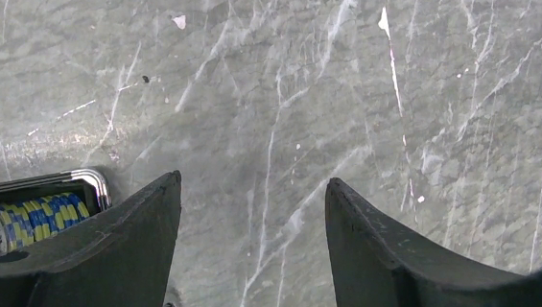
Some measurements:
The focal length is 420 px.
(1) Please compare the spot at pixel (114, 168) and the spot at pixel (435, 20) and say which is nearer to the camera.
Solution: the spot at pixel (114, 168)
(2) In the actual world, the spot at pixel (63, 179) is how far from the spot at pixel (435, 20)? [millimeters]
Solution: ~336 mm
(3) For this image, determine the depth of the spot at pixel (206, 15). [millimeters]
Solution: ~319 mm
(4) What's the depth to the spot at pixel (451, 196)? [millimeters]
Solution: ~387 mm
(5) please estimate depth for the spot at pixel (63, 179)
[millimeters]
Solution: ~261 mm
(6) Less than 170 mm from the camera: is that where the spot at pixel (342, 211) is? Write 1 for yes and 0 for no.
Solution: 1
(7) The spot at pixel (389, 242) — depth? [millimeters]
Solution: ~88 mm
